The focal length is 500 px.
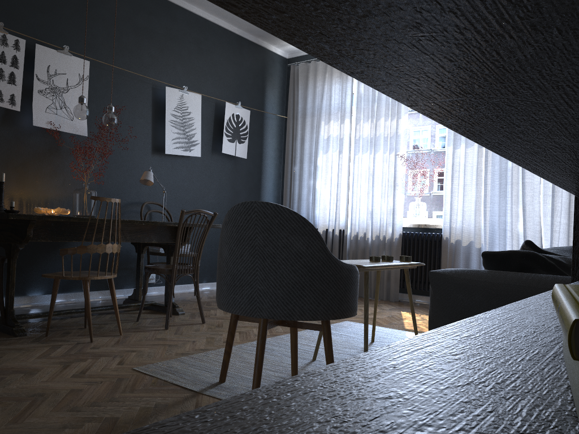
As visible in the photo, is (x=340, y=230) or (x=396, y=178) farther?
(x=340, y=230)

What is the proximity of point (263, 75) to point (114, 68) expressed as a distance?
6.94 ft

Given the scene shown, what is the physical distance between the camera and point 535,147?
58 cm

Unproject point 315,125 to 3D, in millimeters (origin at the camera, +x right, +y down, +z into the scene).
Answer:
(312, -1210, 6072)

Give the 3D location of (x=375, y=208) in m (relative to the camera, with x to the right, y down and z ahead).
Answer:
(0.94, -0.18, 5.46)

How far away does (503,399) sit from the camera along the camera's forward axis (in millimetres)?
282

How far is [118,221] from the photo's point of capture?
3.12 metres

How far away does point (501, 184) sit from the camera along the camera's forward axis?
15.3 ft

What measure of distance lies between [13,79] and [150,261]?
1.99 m

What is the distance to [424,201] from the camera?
556 cm

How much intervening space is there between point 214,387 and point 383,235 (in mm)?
3539

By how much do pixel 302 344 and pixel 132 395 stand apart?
126 cm

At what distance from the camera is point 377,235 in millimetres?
5462

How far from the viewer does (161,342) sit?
299 cm

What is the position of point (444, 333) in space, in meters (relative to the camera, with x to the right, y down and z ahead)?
(0.14, 0.10, 0.47)

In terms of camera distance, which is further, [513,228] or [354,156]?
[354,156]

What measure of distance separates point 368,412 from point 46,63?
444 centimetres

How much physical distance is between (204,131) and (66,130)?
1650 mm

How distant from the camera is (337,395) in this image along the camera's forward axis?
0.28m

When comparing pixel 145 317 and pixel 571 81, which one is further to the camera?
pixel 145 317

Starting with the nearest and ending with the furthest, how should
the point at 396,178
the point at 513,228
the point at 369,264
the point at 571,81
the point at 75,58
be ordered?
1. the point at 571,81
2. the point at 369,264
3. the point at 75,58
4. the point at 513,228
5. the point at 396,178

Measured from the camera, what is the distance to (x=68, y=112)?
13.6ft

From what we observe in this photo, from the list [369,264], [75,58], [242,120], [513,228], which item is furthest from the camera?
[242,120]
